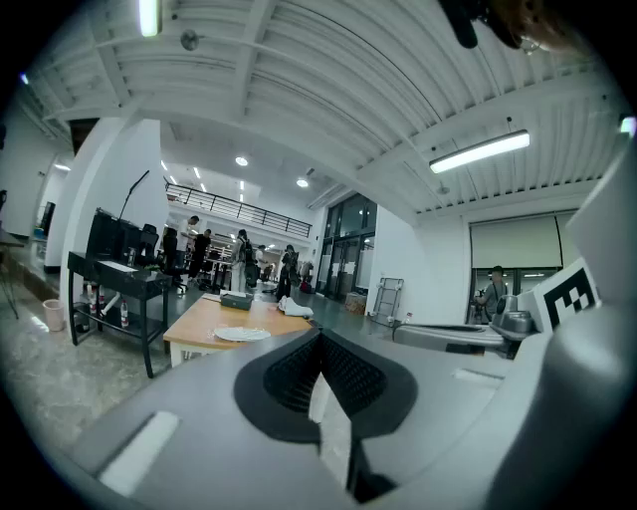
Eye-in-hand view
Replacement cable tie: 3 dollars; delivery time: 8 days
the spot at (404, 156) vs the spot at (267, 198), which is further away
That would be the spot at (267, 198).
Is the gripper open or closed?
The gripper appears to be closed, with its fingers meeting at the front.
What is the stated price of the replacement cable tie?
3 dollars
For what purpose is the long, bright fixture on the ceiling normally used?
Lighting the room
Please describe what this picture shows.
The picture shows a wide-angle view past a gripper into a large white indoor space, with a wooden-topped table, a black cart, several people in the background and a ribbed ceiling with lights.
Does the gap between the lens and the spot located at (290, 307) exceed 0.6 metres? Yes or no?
yes
